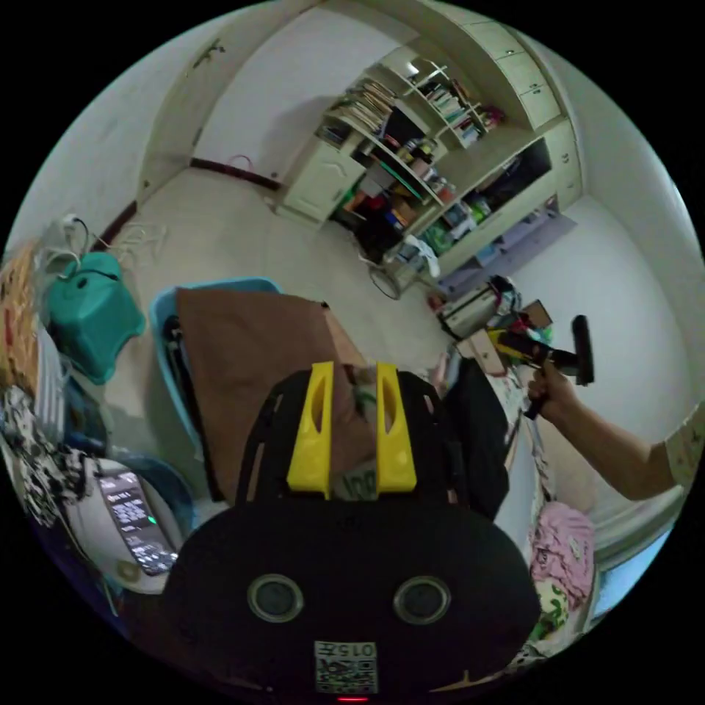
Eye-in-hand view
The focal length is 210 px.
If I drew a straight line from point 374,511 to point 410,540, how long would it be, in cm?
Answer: My estimate is 1.3 centimeters.
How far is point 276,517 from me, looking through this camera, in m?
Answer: It's about 0.045 meters away.
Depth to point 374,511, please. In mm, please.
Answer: 47 millimeters or so.
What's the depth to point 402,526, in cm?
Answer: 4.4 centimeters, roughly.
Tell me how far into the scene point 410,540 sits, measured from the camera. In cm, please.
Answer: Maybe 4.0 centimeters.
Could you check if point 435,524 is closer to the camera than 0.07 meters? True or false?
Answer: True.
